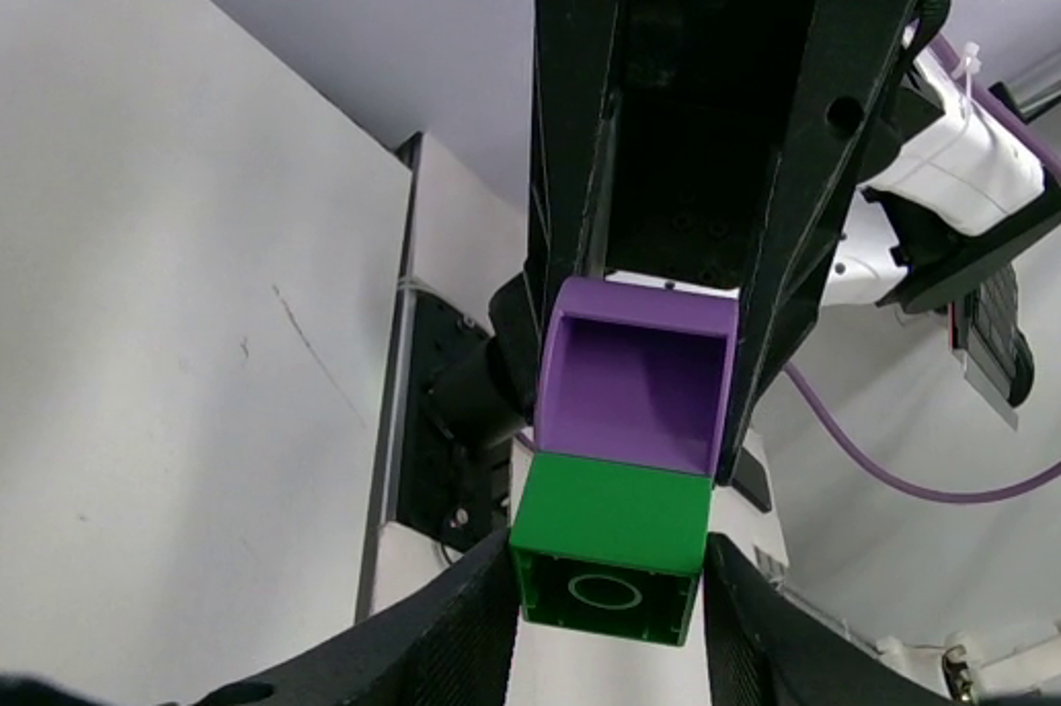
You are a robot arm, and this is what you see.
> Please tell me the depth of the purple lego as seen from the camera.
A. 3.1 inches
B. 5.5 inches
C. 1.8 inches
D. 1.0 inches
B
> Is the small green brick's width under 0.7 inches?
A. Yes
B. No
B
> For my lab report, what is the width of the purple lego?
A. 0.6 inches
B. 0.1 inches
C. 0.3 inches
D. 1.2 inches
D
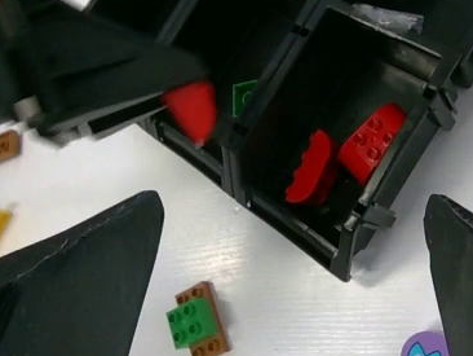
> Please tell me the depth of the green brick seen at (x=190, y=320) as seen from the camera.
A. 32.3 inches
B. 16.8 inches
B
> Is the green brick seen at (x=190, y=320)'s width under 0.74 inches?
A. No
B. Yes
A
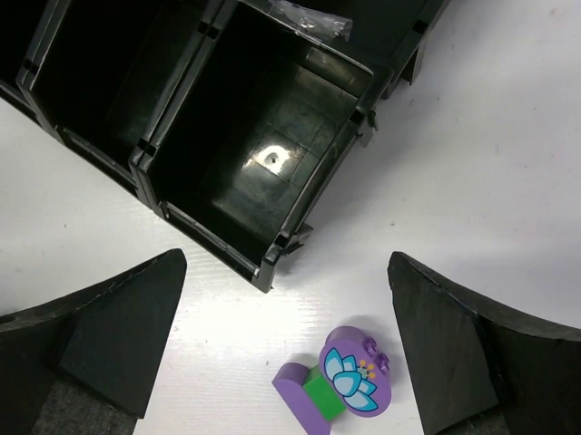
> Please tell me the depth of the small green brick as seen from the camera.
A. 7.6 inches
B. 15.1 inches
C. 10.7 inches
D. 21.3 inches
C
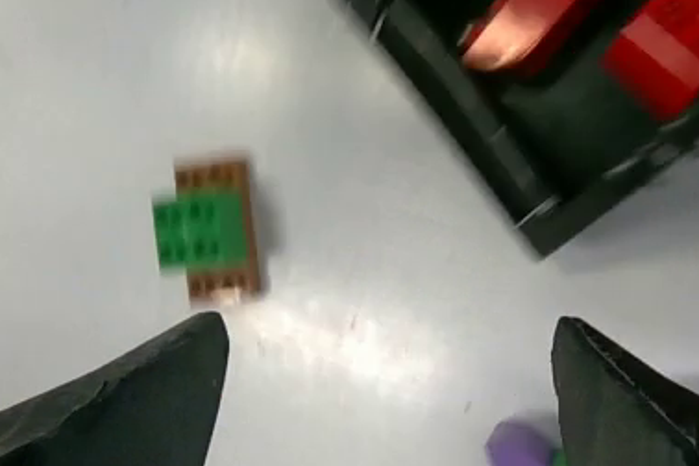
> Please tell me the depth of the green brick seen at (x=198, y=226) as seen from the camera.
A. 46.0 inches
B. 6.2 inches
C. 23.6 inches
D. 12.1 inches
D
